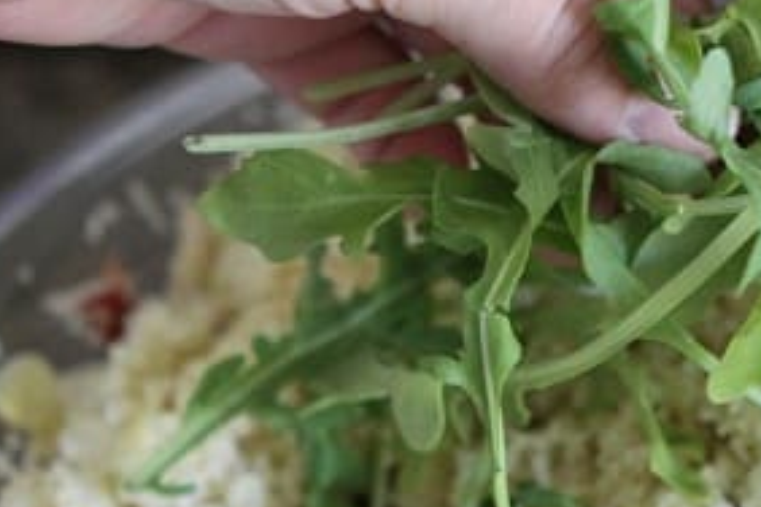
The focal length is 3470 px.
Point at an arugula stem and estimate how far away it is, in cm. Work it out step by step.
Position in the image: (335, 133)
Endpoints: (190, 149), (473, 109)
Apparent size = √((473 − 190)² + (149 − 109)²) = 286 px
Actual size ≈ 4.6 cm
Depth = focal length × actual size ÷ apparent size = 3470 × 4.6 ÷ 286 = 55.8 cm
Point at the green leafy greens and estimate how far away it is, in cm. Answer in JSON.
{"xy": [651, 271], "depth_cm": 54.3}
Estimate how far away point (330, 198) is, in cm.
55.4
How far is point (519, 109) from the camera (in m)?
0.547
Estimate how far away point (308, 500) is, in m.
0.599
